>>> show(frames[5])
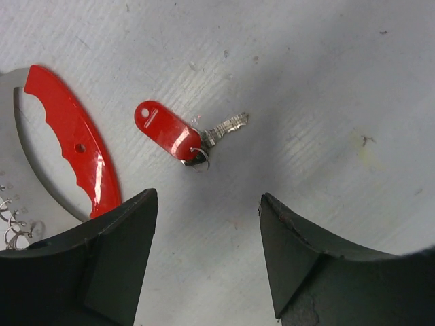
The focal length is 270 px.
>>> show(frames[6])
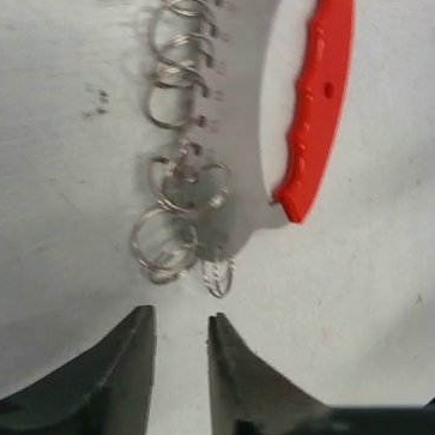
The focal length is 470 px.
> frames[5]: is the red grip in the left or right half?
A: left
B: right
A: left
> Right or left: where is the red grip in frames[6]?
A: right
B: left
A: right
